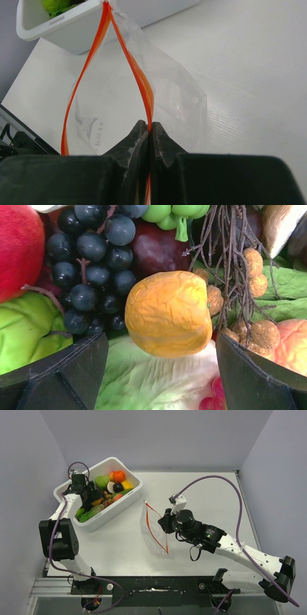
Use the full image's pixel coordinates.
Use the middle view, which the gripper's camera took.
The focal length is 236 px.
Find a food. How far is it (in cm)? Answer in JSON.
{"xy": [168, 311], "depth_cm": 13.9}
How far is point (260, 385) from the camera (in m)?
0.08
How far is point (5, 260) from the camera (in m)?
0.11
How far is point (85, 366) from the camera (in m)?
0.11
